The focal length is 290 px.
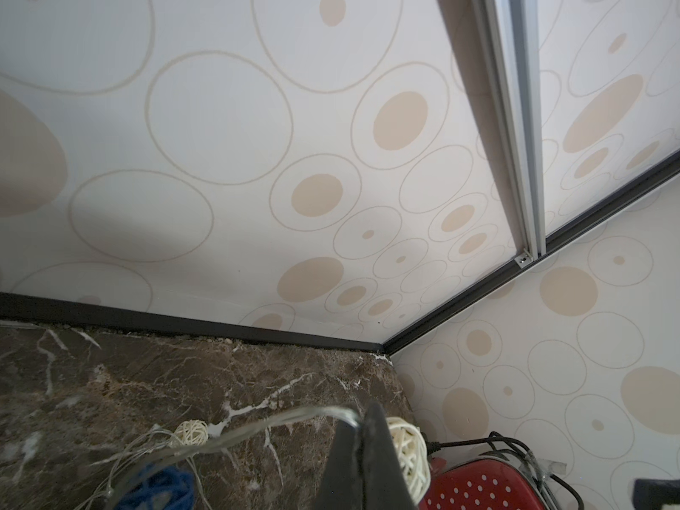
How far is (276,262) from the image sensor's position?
0.380m

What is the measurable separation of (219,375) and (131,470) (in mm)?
112

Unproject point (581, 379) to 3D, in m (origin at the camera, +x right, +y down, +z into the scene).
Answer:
(0.495, 0.238, 0.549)

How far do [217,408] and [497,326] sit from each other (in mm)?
619

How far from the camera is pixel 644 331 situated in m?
0.512

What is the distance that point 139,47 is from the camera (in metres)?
0.179

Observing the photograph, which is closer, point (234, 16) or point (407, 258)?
point (234, 16)

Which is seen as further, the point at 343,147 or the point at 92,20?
the point at 343,147

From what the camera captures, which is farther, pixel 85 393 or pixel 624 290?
pixel 624 290

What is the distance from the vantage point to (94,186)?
23.2cm

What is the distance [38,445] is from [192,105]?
0.802 feet

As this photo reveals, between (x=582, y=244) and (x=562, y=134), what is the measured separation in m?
0.370

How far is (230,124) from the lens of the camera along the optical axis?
0.230 meters

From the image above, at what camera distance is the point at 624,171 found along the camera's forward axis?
1.711ft

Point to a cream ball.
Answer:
[406, 446]

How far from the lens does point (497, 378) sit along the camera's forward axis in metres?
0.636

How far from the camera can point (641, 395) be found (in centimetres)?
49.1

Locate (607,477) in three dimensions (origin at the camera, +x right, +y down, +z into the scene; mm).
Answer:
(495, 385, 492)
